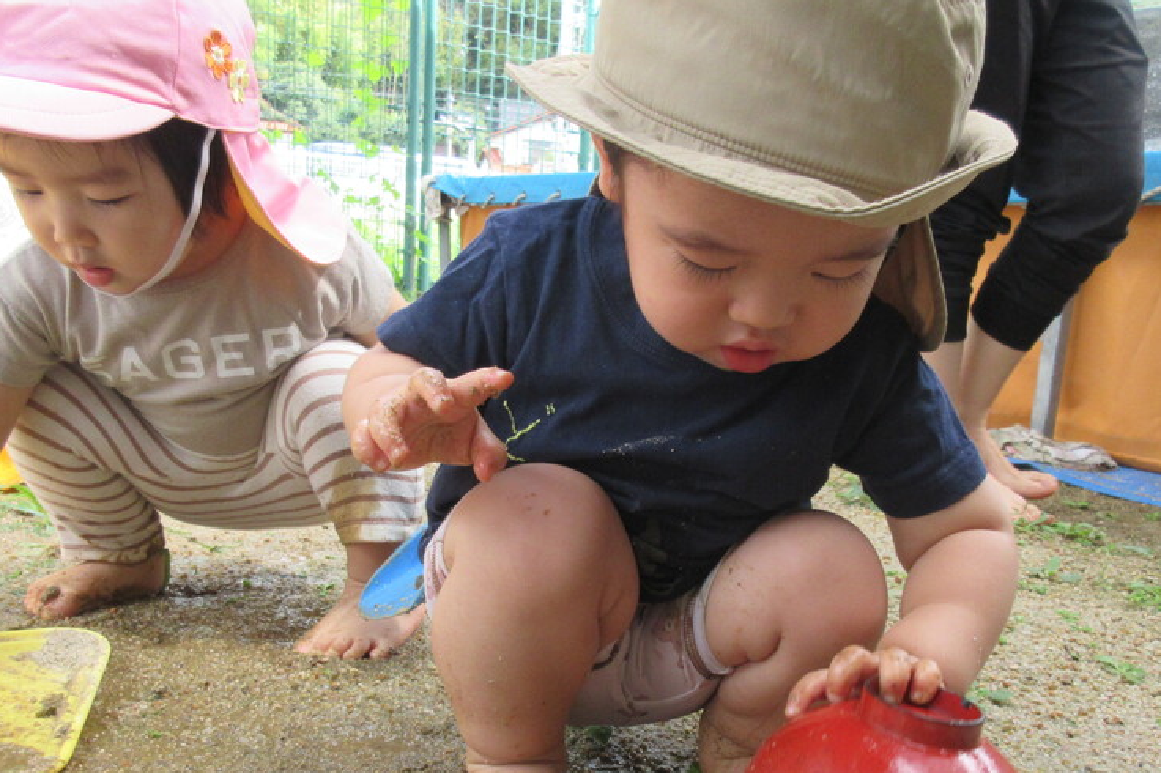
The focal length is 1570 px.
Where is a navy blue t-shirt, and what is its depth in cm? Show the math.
Position in the image: (671, 399)
Edge pixels: (402, 309), (964, 493)
Span in pixels = √((964 − 402)² + (493 − 309)²) = 591 px
True span ≈ 26.8 cm
Distance from the camera = focal length × true span ÷ span in pixels = 1570 × 26.8 ÷ 591 = 71.2 cm
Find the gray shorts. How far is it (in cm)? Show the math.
Position in the image: (637, 658)
Edge pixels: (426, 583), (715, 687)
Span in pixels = √((715 − 426)² + (687 − 583)²) = 307 px
True span ≈ 15.0 cm
Distance from the camera = focal length × true span ÷ span in pixels = 1570 × 15.0 ÷ 307 = 76.7 cm
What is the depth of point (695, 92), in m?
0.58
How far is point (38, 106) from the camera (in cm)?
79.8
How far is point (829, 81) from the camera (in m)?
0.56
